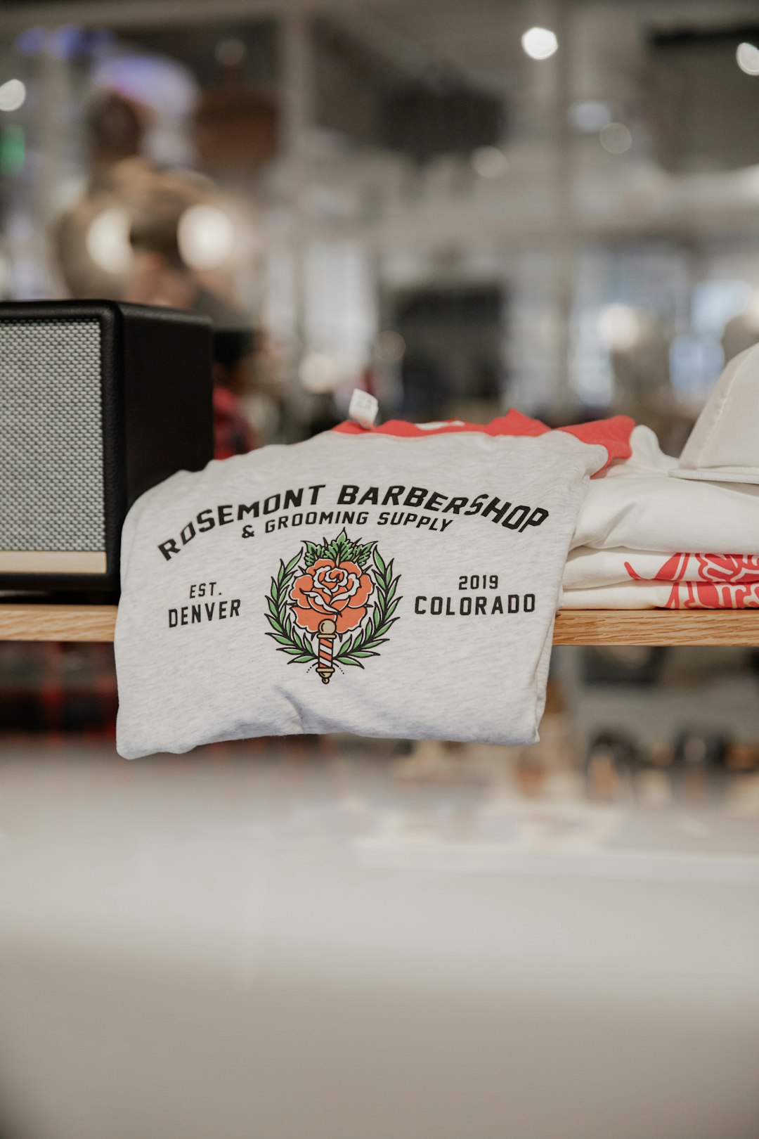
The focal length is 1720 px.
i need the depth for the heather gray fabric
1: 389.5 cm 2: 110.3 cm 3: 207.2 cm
2
